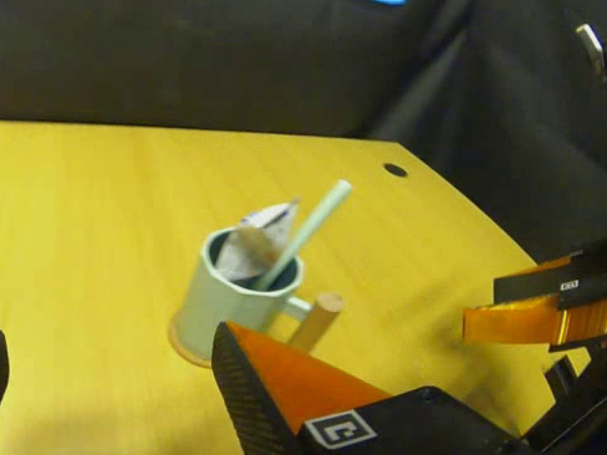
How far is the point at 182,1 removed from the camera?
0.51 meters

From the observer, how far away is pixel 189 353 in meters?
0.32

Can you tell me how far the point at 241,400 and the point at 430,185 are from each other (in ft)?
2.70

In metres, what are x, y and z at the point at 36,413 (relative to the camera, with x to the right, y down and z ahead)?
(-0.170, 0.167, 0.219)

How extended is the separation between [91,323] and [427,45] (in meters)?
0.92

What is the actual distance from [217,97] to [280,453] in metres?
0.68

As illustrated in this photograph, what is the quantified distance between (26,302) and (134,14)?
1.625ft

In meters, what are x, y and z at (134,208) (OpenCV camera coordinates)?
(-0.210, -0.026, 0.467)

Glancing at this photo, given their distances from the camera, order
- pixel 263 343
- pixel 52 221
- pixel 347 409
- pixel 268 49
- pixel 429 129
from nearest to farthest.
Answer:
1. pixel 347 409
2. pixel 263 343
3. pixel 52 221
4. pixel 268 49
5. pixel 429 129

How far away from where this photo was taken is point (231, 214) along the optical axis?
53.5 cm

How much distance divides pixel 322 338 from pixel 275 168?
0.38 meters

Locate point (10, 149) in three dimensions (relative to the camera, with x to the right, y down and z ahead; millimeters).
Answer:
(-420, -126, 453)

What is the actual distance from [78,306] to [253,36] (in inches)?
21.90

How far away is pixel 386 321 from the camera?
45.4cm

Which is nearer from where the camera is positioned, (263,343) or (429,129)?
(263,343)

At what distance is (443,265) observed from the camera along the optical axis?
599mm

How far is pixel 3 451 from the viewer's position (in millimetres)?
180

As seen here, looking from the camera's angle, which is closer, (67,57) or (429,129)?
(67,57)

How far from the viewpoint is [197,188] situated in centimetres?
55.4

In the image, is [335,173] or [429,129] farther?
[429,129]

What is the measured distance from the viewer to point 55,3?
0.40 metres

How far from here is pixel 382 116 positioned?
896 millimetres

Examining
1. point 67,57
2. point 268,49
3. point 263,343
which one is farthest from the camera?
point 268,49
